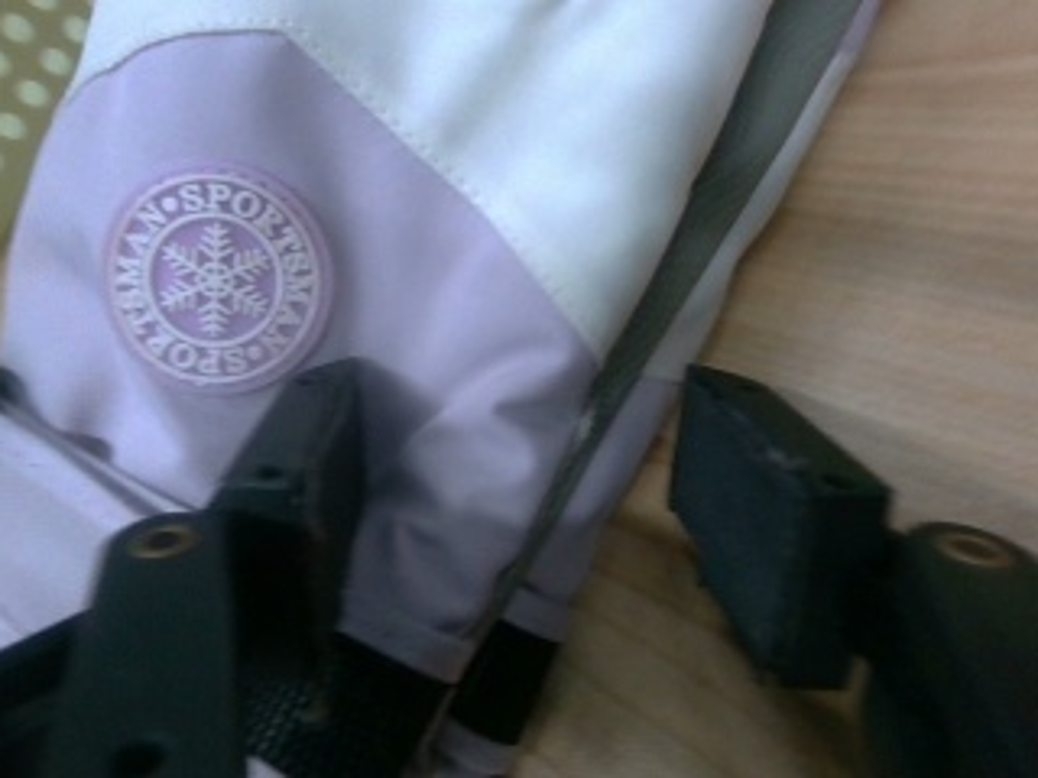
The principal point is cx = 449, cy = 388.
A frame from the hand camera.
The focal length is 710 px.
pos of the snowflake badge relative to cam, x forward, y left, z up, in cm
(10.0, 3.3, 1.5)
